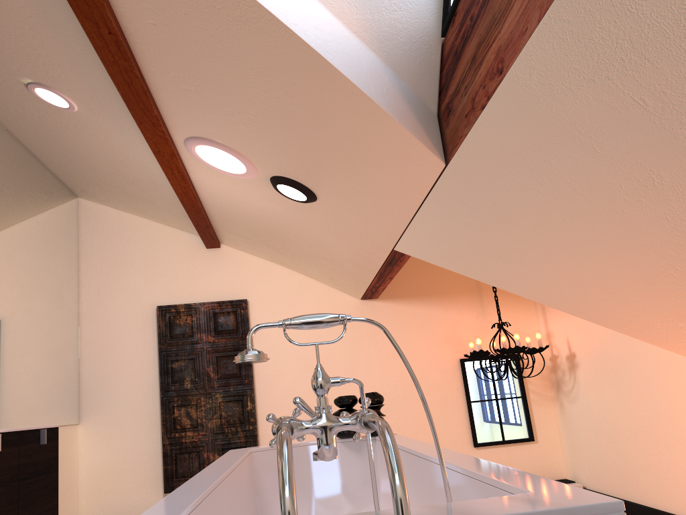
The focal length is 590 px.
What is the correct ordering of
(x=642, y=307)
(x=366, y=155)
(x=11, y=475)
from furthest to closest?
(x=11, y=475)
(x=366, y=155)
(x=642, y=307)

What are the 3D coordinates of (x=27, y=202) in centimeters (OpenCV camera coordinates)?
(-189, -47, 357)

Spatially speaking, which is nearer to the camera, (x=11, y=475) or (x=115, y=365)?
(x=11, y=475)

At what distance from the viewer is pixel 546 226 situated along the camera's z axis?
1.75 meters

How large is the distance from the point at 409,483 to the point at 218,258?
2.79m

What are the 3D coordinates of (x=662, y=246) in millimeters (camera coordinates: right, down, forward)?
(765, -83, 1420)

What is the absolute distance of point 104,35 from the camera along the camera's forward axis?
191 cm

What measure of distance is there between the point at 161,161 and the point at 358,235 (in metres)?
1.03

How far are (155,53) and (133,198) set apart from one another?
84.6 inches

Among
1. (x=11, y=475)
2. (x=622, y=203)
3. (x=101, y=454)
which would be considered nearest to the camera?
(x=622, y=203)

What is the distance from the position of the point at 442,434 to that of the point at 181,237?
2420mm

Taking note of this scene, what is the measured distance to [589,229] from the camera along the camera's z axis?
62.8 inches

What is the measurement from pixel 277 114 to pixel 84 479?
123 inches

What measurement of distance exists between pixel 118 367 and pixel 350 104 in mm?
3086

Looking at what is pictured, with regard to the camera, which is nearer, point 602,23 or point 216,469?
point 602,23

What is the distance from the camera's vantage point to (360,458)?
283cm

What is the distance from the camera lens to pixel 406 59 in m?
1.89

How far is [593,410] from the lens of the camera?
12.7 feet

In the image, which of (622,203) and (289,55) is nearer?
(622,203)

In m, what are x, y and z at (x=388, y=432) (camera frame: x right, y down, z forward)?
(0.07, 0.23, 0.92)

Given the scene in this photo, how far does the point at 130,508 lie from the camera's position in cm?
404

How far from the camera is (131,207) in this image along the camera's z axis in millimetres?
4299

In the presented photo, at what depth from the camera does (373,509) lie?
271 cm
